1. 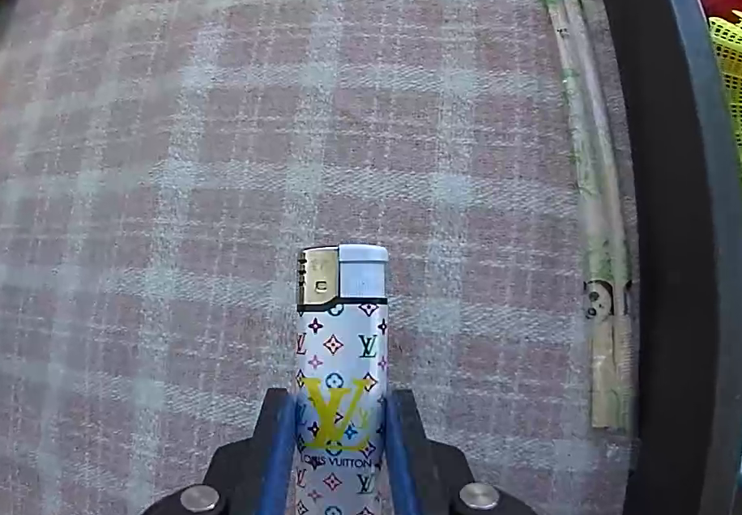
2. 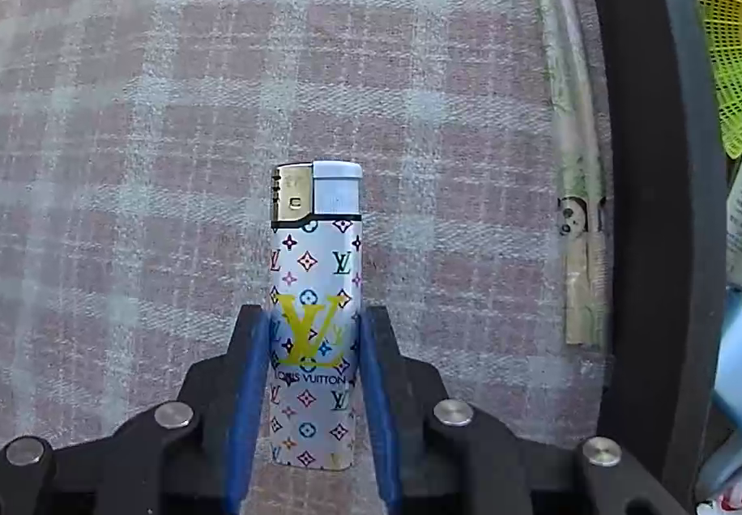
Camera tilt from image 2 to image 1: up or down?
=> Up.
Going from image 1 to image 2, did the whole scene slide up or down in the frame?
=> Up.
